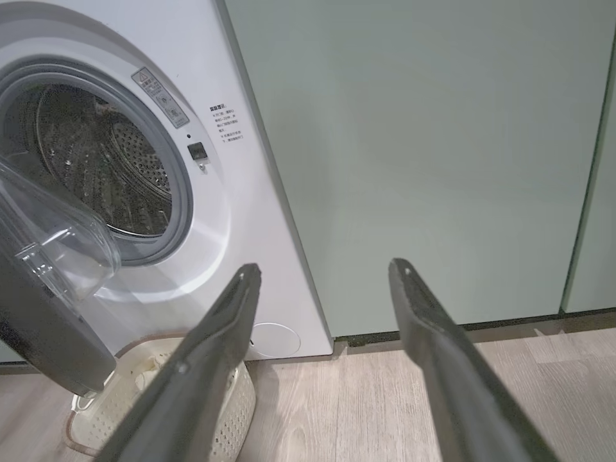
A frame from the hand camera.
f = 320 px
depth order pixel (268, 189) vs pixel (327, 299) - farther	pixel (327, 299)
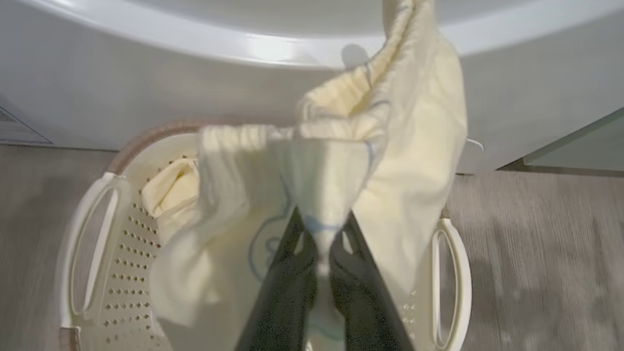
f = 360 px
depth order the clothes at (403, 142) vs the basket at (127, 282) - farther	basket
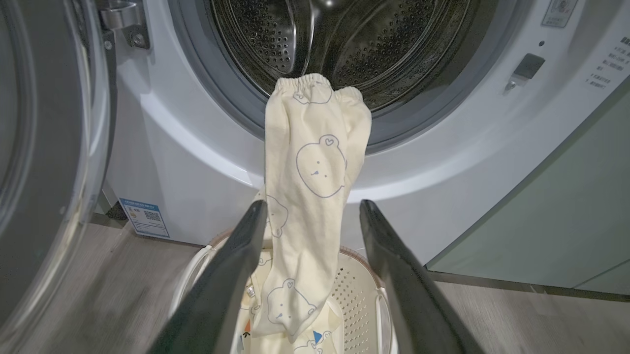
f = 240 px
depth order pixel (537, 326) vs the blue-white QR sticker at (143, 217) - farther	pixel (537, 326)
